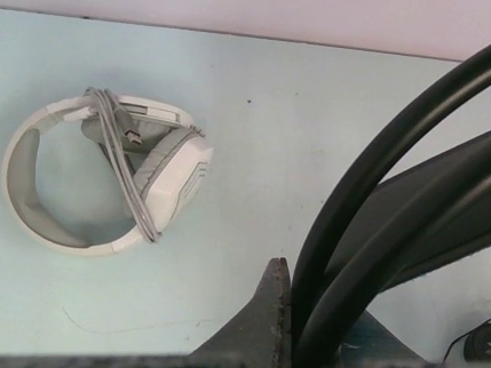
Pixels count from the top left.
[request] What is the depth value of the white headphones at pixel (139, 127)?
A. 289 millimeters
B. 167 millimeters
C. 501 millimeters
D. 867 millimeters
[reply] C.
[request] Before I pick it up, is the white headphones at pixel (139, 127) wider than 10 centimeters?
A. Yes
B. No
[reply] A.
